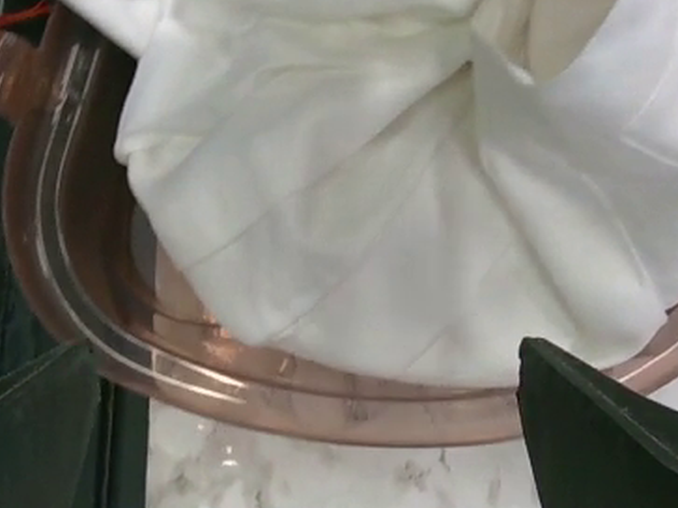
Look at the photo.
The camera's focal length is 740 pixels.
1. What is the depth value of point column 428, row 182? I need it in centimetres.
Roughly 28.7 centimetres
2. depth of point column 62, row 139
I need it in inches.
Roughly 13.2 inches
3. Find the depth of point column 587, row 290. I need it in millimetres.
Roughly 268 millimetres
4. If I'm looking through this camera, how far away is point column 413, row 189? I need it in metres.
Roughly 0.286 metres
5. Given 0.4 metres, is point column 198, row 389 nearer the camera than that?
Yes
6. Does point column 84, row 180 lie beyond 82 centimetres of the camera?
No
